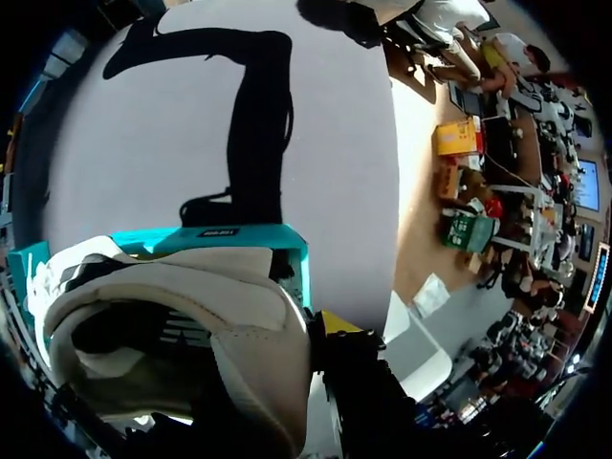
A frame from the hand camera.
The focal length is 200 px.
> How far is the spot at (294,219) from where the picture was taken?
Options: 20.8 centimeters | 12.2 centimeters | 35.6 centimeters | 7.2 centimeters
35.6 centimeters
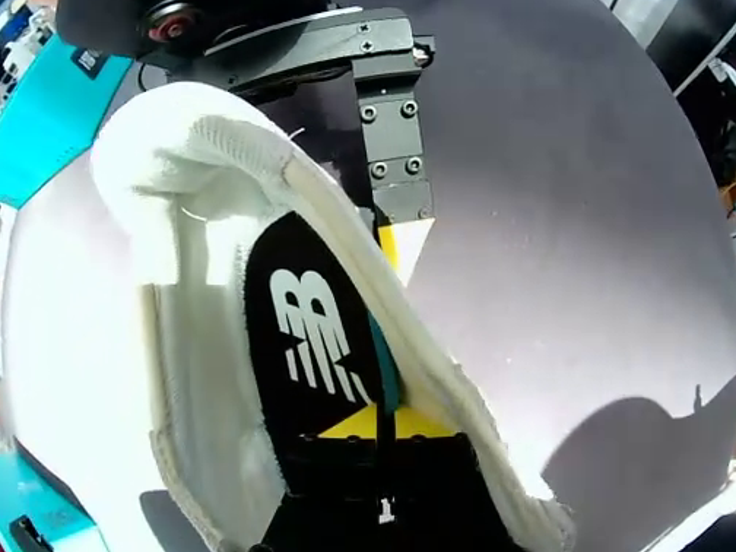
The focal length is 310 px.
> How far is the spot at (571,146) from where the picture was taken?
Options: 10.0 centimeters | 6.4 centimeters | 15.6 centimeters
15.6 centimeters
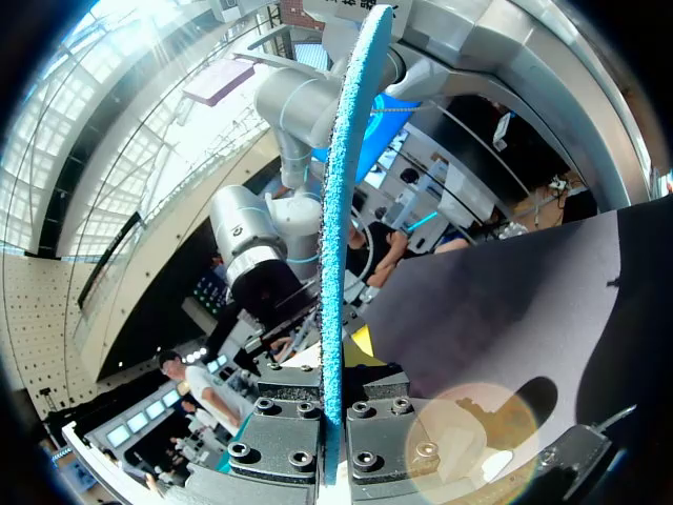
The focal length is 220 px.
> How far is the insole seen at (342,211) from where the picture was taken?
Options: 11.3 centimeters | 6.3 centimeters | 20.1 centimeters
6.3 centimeters
